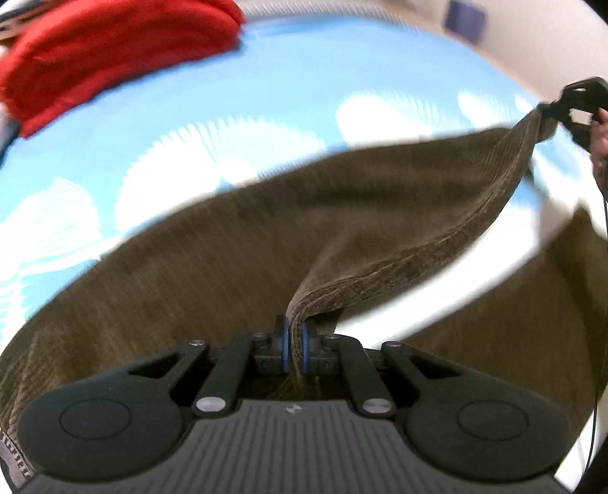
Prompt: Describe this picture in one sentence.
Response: A black gripper pinches a piece of brown cloth over a blue and white patterned sheet, while another gripper at the right holds up a corner of the cloth.

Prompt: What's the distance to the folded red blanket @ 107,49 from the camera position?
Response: around 36.5 cm

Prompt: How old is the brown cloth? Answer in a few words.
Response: Can't tell from the photo.

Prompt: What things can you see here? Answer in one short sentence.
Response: I can see a black gripper, brown cloth, a red folded cloth, a blue and white patterned sheet, and part of a second gripper held by a hand.

